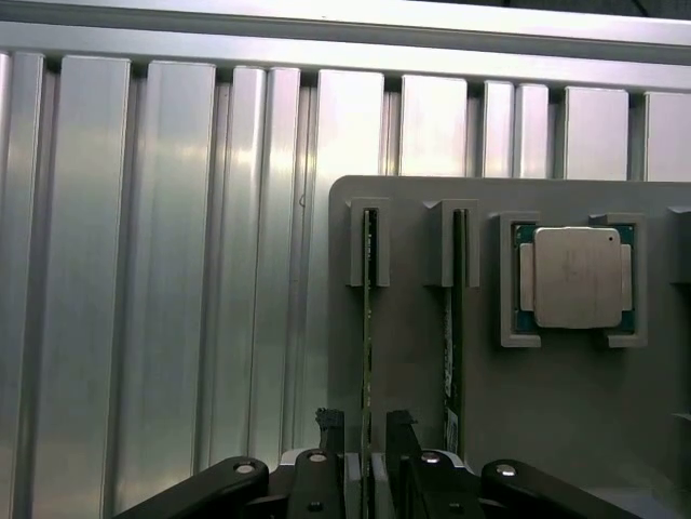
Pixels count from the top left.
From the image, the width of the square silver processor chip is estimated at 1.5 in.
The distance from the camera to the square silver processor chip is 7.0 in.
